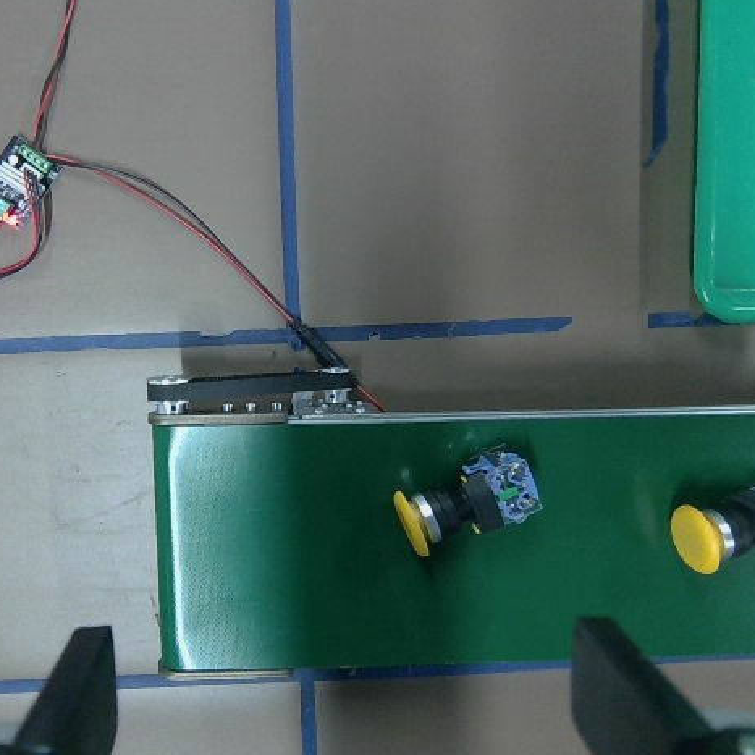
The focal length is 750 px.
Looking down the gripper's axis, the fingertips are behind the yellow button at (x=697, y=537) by 26.1 cm.
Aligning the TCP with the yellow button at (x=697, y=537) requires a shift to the right.
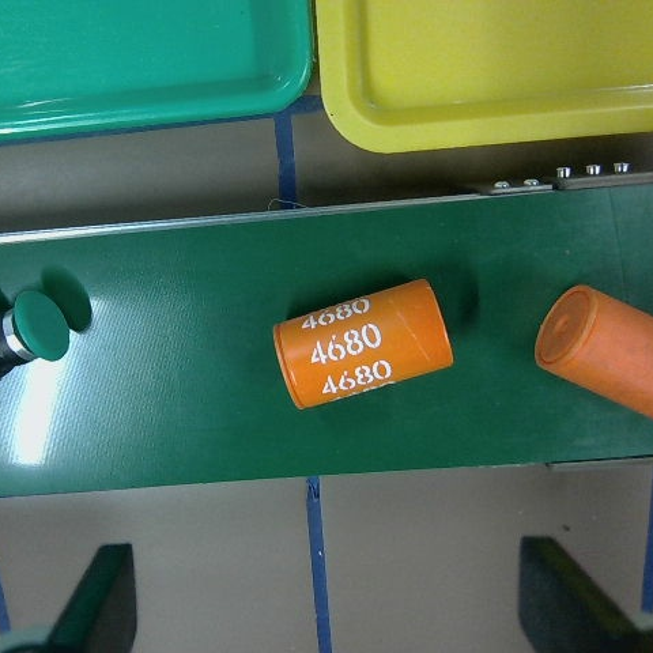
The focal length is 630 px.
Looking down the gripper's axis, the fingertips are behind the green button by 17.0 cm.
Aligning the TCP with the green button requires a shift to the left.
